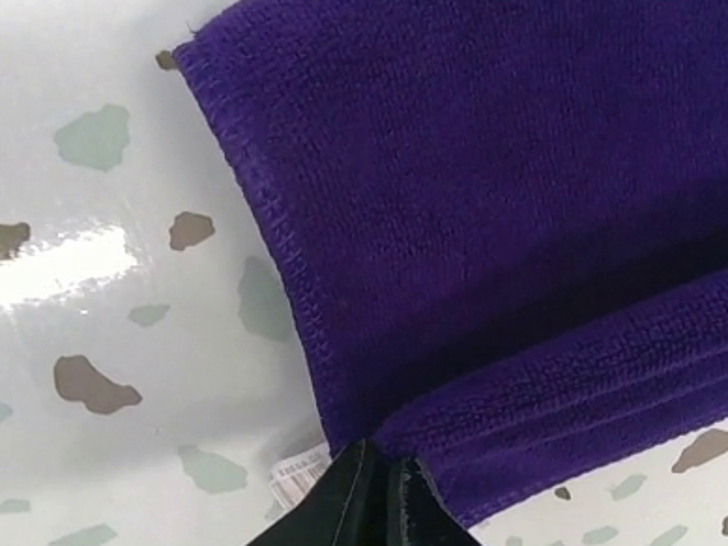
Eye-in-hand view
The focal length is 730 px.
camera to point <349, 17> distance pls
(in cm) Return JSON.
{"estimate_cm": 14.1}
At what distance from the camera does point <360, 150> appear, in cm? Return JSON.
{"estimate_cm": 15.0}
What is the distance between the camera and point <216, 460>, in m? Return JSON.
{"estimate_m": 0.180}
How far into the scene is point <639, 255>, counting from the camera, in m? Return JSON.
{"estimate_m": 0.168}
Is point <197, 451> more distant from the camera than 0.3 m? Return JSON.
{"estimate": false}
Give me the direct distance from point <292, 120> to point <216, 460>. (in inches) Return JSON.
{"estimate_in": 3.4}
